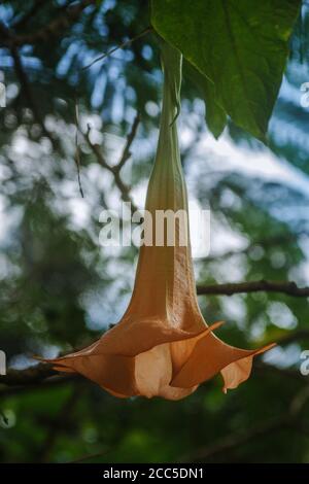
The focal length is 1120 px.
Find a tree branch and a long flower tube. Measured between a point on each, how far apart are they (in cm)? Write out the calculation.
Tree branch: pixel (119, 164), depth ~ 110.5 cm
Long flower tube: pixel (163, 297), depth ~ 82.6 cm
Offset across the image ~ 12.4 cm
Depth offset = 110.5 - 82.6 = 27.9 cm
Distance = sqrt(offset across the image**2 + depth offset**2) = sqrt(12.4**2 + 27.9**2) = 30.5 cm
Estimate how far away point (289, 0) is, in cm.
84.4
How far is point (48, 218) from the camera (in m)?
1.534
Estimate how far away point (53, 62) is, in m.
1.323
